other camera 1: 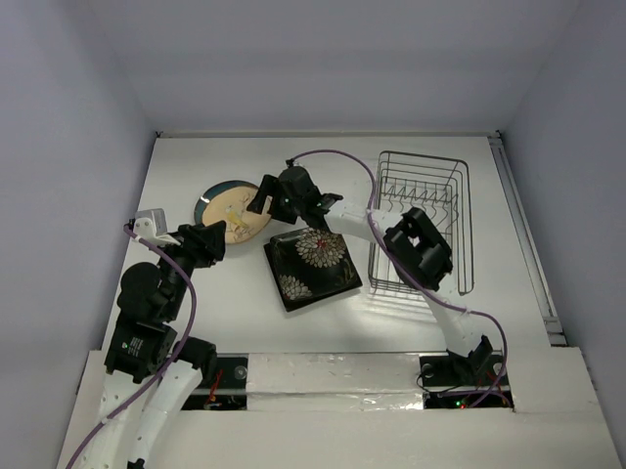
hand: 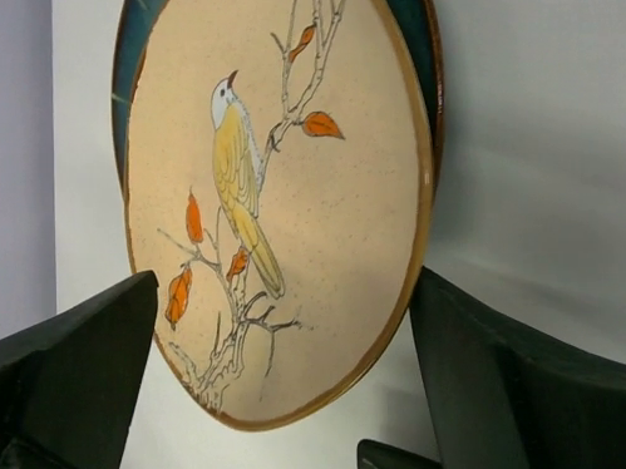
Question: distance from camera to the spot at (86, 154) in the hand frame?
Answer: ~390 millimetres

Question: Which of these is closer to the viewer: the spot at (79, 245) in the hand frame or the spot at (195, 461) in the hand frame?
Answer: the spot at (195, 461) in the hand frame

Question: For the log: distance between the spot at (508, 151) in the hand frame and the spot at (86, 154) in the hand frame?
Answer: ~339 millimetres

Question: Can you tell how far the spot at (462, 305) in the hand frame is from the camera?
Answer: ~111 millimetres

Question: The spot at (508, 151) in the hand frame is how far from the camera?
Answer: ~159 millimetres

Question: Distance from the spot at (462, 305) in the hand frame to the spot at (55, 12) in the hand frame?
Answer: ~431 millimetres

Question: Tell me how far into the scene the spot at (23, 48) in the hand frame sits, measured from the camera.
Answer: ~399 millimetres

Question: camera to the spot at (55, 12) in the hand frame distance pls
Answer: ~400 millimetres

